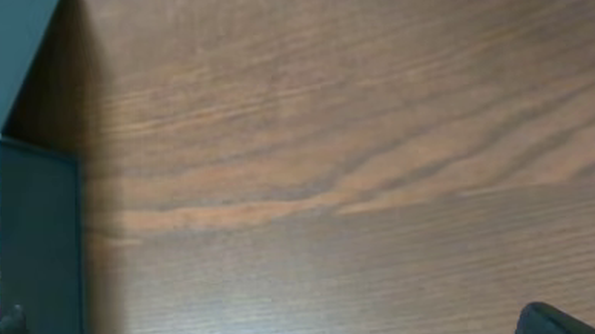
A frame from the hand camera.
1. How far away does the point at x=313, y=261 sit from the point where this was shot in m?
0.323 metres
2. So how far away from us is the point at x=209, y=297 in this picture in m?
0.332 metres
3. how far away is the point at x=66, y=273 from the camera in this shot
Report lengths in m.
0.333 metres
